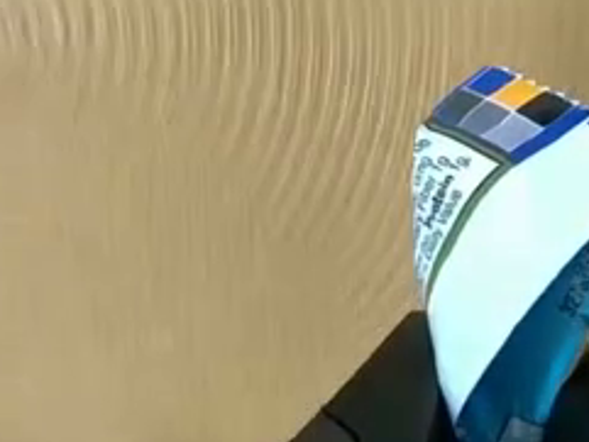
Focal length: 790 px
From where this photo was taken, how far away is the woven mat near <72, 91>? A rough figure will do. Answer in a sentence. The distance between the lens and the woven mat near <72, 91> is 22 cm.
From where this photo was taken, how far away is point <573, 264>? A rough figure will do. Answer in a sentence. The distance between the lens and point <573, 264> is 8 cm.
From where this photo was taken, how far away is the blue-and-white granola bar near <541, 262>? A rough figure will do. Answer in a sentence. The distance between the lens and the blue-and-white granola bar near <541, 262> is 8 cm.
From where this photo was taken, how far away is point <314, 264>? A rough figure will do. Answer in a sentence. The distance between the lens and point <314, 264> is 23 cm.
